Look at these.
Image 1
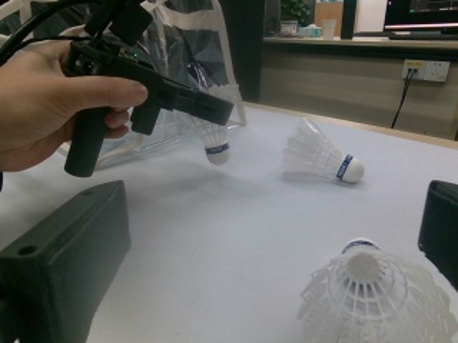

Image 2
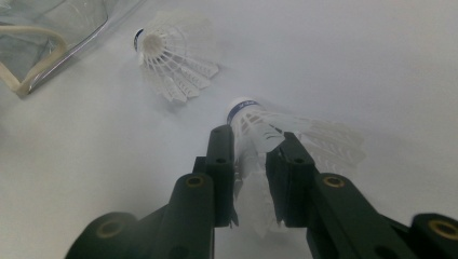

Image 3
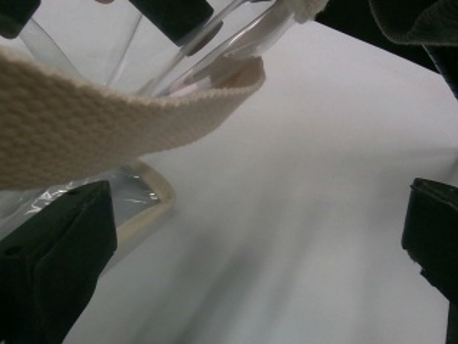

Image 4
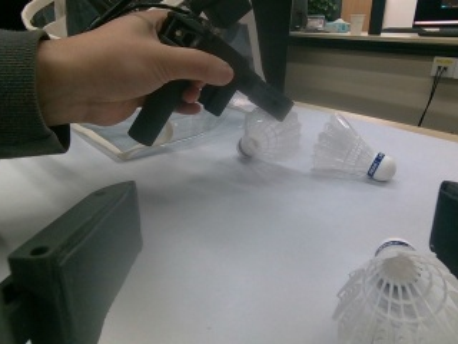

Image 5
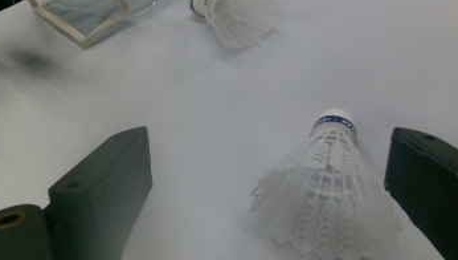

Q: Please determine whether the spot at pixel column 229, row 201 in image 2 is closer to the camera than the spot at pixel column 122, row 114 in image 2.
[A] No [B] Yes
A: [B]
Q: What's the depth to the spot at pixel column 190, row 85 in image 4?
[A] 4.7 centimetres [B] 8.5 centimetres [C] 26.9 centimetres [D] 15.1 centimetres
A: [C]
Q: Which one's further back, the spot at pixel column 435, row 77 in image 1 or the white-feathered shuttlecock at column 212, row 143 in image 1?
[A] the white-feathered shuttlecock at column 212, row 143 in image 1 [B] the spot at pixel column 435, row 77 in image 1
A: [B]
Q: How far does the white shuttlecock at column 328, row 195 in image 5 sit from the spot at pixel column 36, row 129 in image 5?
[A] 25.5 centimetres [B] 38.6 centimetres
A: [A]
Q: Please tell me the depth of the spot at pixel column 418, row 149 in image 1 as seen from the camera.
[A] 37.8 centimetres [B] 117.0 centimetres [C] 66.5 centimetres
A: [A]
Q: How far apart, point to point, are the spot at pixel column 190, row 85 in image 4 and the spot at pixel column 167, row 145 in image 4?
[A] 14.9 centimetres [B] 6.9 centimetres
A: [A]
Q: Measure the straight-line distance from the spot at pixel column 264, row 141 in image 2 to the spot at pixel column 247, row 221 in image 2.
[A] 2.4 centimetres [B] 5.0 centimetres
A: [B]
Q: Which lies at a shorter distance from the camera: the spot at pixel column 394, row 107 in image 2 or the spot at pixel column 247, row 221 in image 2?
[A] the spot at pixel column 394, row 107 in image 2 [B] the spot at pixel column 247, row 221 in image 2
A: [B]
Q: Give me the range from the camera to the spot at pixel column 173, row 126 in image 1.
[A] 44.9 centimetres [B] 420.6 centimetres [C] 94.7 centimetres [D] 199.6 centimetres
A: [A]
